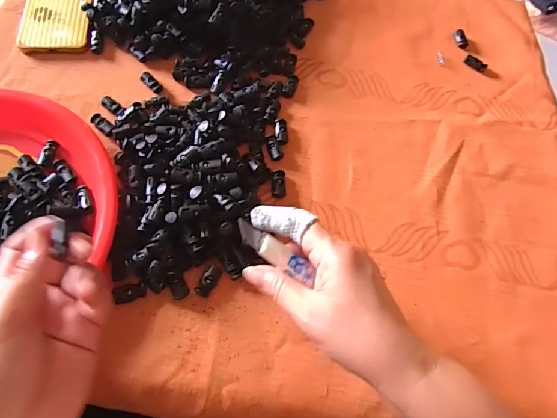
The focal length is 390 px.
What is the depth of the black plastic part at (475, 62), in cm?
47.5
